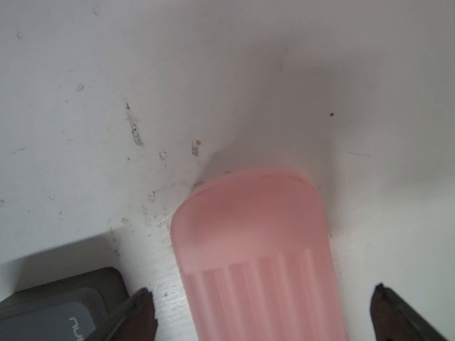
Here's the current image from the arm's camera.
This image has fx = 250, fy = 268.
how far is the pink case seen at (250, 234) off the gripper centerline, left or right, in centimetres? Digits only. Use signs: + is right. -0.6
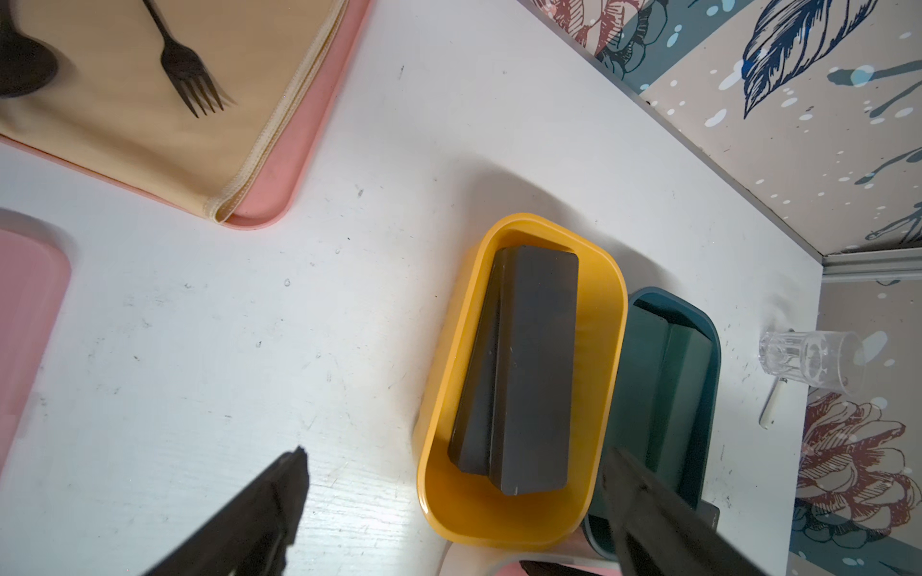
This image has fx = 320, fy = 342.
how far is the yellow tub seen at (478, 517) off the gripper centerline, left or right, in centimetres? Digits only. Positive means right. 1.8
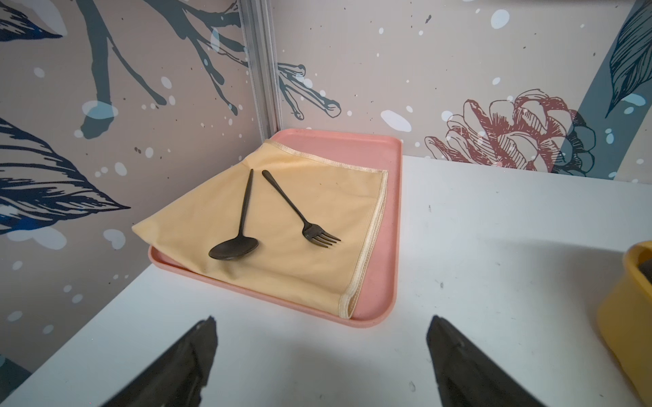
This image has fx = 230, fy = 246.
how far is the pink tray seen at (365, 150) off the gripper centerline, left or right, in centimetres? Digits only. Count right as positive. 8.6
